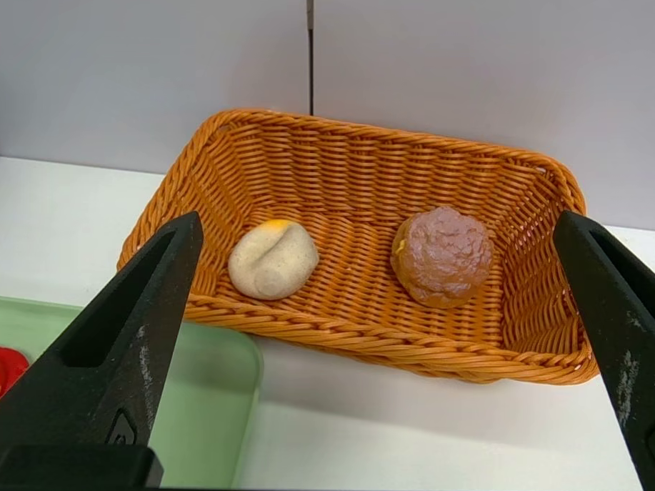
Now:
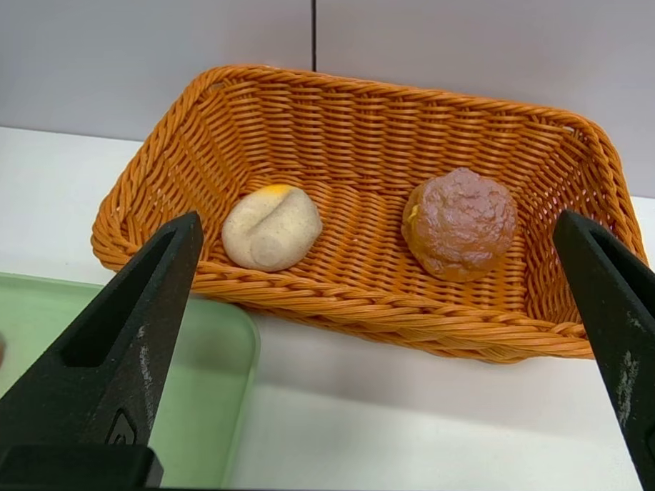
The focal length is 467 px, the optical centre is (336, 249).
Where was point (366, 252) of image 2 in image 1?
[358, 280]
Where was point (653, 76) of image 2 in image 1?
[617, 122]
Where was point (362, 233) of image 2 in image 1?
[355, 262]
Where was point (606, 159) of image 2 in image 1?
[571, 199]
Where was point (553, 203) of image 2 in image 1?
[527, 236]
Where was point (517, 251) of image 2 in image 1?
[495, 279]
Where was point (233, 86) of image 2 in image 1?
[238, 129]
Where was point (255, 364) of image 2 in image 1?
[259, 384]
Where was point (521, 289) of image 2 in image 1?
[498, 314]
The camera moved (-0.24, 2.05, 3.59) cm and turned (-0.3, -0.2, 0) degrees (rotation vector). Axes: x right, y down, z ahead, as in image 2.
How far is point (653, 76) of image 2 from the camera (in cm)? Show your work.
In image 1: (617, 122)
Lens distortion: small
With the camera's turn undone = (617, 122) rotated by (0.3, 0.2, 0) degrees = (620, 119)
Parallax in y = 119 - 76 = 43 px
Pixels from centre = 119 - 249 = -130 px
Depth = (focal length * move down - pixels from centre * move ahead) / parallax = (467 * 2.05 - (-130) * 3.59) / 43 = (957.35 - (-466.7)) / 43 = 1424.05 / 43 = 33.1 cm
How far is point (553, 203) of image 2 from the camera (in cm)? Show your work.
In image 1: (527, 236)
Lens distortion: small
With the camera's turn undone = (527, 236) rotated by (0.3, 0.2, 0) degrees = (529, 234)
Parallax in y = 234 - 203 = 31 px
Pixels from centre = 234 - 249 = -15 px
Depth = (focal length * move down - pixels from centre * move ahead) / parallax = (467 * 2.05 - (-15) * 3.59) / 31 = (957.35 - (-53.85)) / 31 = 1011.2 / 31 = 32.6 cm
